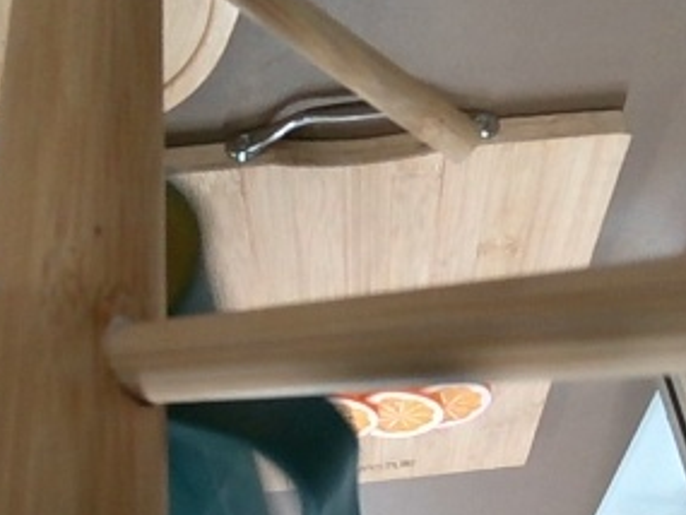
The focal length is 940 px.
| distance from camera to point (191, 95) | 397 millimetres |
| further back: point (61, 56) or point (489, 511) | point (489, 511) |
| point (374, 323) camera distance | 92 millimetres |
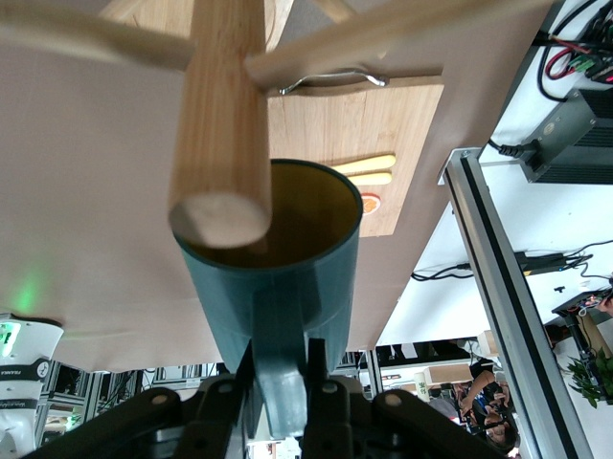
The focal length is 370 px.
| distance from camera to point (230, 212) | 83 millimetres |
| further back: point (224, 255) or point (157, 202) | point (157, 202) |
| point (334, 237) camera distance | 187 millimetres |
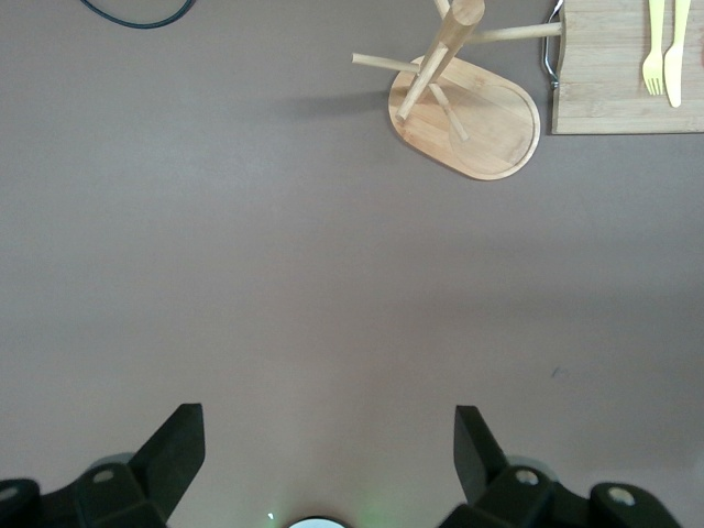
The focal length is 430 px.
| distance from camera to point (399, 503) | 708 millimetres |
| point (678, 322) camera distance | 649 millimetres |
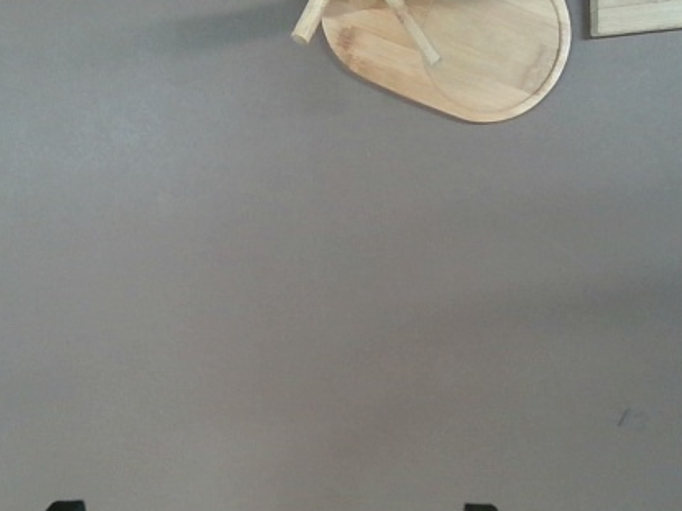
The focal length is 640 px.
| distance from camera to point (140, 150) | 587 millimetres |
| point (529, 12) camera distance | 561 millimetres |
